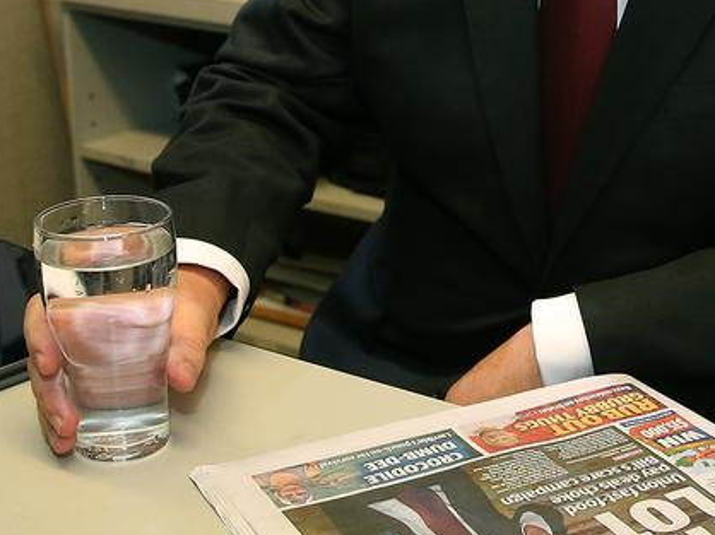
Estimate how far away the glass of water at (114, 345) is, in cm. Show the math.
Opposite edges: (104, 196), (104, 462)
Actual size ≈ 16.6 cm
Apparent size = 462 − 196 = 266 px
Focal length ≈ 1420 px
Depth = focal length × actual size ÷ apparent size = 1420 × 16.6 ÷ 266 = 88.6 cm
